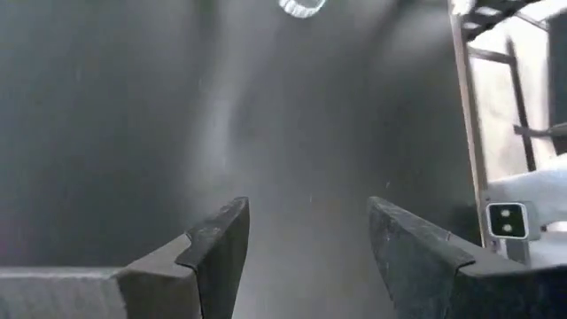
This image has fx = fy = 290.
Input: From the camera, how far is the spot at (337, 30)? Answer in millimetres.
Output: 364
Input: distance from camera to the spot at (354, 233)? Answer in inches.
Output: 12.6
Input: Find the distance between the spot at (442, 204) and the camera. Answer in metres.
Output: 0.368
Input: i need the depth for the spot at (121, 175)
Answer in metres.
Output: 0.260
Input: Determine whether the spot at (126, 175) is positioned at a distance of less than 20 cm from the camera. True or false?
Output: False
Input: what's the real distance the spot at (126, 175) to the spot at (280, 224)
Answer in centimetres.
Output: 15.4
